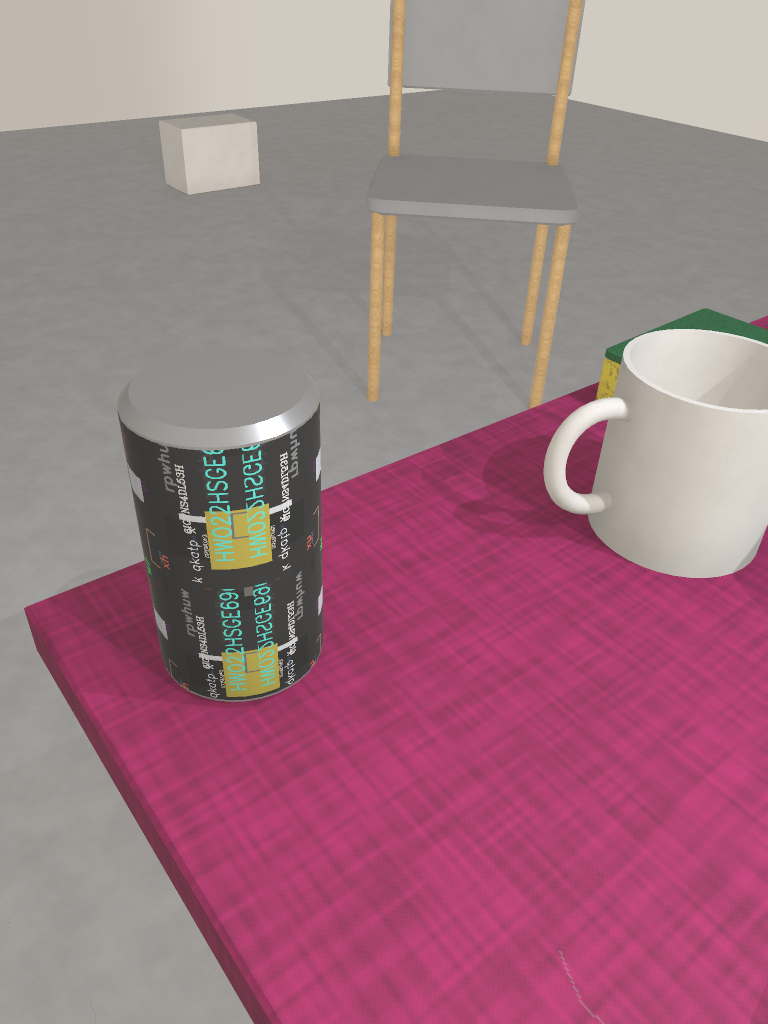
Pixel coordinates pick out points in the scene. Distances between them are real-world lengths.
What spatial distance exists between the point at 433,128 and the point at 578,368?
2989 mm

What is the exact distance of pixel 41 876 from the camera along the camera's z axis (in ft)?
3.085

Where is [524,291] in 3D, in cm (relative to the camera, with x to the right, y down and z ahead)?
(43.8, -68.7, 251.4)

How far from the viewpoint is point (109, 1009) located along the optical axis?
2.719 feet

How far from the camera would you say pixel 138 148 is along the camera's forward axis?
12.683 feet

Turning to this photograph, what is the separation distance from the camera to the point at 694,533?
37.0 centimetres

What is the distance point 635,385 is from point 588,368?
71.08 inches

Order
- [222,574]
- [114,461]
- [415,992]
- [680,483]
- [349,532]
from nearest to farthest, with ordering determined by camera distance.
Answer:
[415,992], [222,574], [680,483], [349,532], [114,461]

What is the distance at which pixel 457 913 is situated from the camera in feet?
0.820

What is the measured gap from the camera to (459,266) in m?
2.678

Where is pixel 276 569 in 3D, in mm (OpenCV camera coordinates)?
(-37, 20, 278)

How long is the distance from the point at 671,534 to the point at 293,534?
19.1cm

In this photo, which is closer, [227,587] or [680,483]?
[227,587]

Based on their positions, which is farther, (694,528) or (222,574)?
(694,528)

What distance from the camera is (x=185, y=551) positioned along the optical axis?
0.877 feet

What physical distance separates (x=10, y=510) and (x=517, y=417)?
1274mm

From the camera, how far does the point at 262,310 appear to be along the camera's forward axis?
2320 millimetres

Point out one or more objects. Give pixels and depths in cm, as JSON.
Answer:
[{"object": "can", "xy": [229, 516], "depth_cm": 25.8}]
